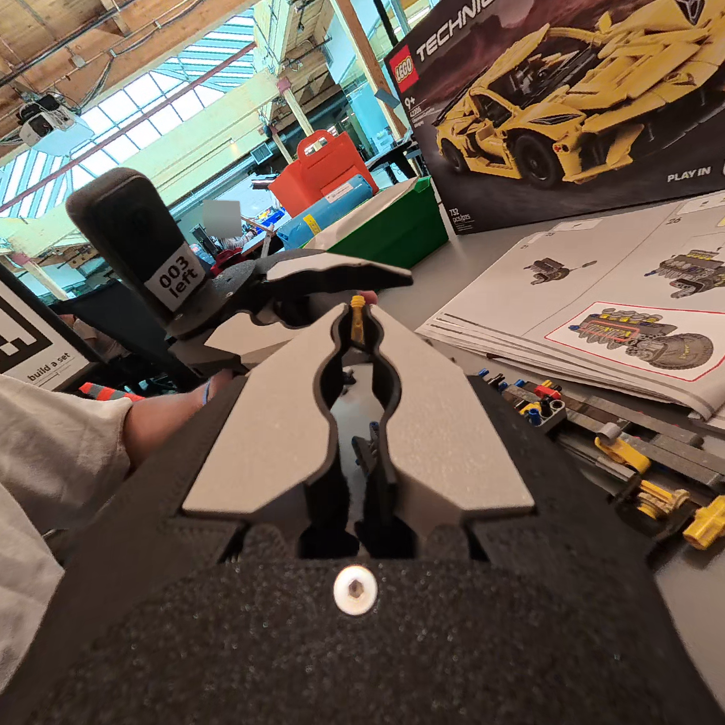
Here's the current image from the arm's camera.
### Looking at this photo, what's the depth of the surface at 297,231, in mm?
I'd say 1211 millimeters.

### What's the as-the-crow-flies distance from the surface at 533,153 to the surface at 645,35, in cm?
Straight line: 12.7 centimeters.

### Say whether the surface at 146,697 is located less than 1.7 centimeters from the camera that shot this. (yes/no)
no

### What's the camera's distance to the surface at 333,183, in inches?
Somewhere near 53.4 inches.

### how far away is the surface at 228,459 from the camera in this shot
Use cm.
7.4 centimeters from the camera.

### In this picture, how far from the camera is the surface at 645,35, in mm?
It's 266 millimeters away.

